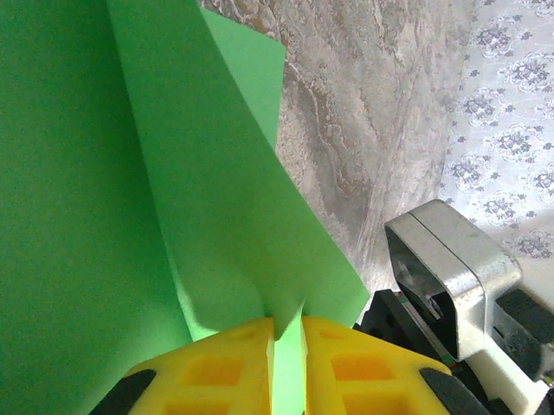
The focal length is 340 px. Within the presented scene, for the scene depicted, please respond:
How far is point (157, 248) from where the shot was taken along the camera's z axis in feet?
0.283

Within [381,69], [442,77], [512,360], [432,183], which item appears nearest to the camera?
[512,360]

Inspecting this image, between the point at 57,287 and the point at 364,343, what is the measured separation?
0.065 m

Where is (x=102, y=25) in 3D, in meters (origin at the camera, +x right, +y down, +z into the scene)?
(-0.036, -0.037, 0.067)

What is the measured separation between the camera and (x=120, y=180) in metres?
0.076

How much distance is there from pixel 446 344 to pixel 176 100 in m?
0.139

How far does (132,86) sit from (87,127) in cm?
1.3

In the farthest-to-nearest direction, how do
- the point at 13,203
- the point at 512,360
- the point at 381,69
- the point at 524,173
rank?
the point at 524,173 > the point at 381,69 > the point at 512,360 > the point at 13,203

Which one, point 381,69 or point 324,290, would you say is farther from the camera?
point 381,69

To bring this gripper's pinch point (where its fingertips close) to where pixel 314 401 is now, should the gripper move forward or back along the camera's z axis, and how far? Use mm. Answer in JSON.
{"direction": "back", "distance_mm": 39}

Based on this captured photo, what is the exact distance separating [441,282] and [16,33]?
11.8cm

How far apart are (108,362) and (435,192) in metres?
0.537

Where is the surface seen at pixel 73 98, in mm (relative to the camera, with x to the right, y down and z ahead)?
(-41, -21, 65)

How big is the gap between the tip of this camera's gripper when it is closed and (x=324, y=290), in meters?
0.017

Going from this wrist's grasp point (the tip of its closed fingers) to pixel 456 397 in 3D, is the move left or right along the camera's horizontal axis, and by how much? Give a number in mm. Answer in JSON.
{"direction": "right", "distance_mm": 27}

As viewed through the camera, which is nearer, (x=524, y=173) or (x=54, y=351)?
(x=54, y=351)

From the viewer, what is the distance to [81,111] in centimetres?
6.7

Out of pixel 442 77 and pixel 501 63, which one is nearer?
pixel 442 77

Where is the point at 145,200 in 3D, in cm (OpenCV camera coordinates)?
(-3.3, -0.2, 8.2)

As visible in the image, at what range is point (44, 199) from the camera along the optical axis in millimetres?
65

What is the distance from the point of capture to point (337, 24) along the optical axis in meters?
0.152

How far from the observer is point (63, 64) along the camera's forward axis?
6.3 centimetres

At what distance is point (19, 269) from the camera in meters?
0.063

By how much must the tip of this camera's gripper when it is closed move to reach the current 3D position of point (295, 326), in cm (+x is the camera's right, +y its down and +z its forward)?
(0.3, -0.1, 0.4)

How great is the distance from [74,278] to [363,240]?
211 millimetres

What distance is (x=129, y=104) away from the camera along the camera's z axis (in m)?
0.075

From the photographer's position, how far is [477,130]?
58.8cm
